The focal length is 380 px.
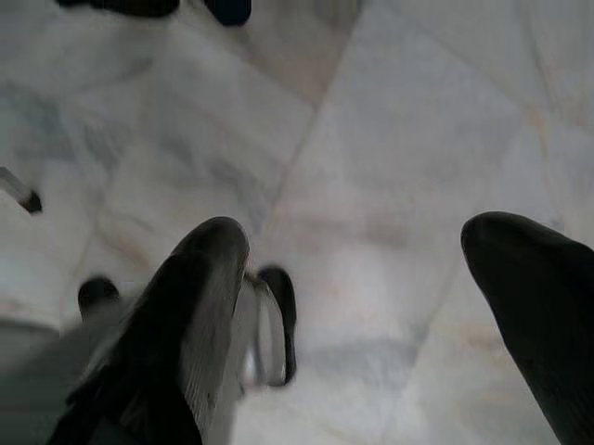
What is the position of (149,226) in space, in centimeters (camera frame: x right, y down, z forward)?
(-25.6, 1.4, 64.3)

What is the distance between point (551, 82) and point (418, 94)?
0.23 m

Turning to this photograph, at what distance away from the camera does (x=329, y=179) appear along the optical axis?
2.081 ft

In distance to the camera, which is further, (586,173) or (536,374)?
(586,173)

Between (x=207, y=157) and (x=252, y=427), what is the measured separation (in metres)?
0.47

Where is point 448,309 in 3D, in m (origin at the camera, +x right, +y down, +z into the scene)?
(0.251, 0.150, 0.611)

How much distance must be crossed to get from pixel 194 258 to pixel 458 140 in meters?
0.65

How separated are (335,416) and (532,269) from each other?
2.053 ft

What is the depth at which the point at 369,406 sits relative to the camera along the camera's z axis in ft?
2.00

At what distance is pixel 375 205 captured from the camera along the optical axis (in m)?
0.63

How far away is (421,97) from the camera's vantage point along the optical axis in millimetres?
638

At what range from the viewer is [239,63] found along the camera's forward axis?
651 millimetres

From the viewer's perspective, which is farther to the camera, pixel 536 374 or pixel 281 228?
pixel 281 228

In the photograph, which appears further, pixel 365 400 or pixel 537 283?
pixel 365 400

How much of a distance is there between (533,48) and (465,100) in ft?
0.50

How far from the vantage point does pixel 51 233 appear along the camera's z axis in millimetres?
650

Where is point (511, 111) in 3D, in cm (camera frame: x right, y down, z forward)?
(37.0, -18.5, 63.3)

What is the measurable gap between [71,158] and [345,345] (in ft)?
1.91

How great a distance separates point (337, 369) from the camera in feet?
2.02

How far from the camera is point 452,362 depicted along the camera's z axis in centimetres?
60.7

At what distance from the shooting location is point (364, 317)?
2.027 ft
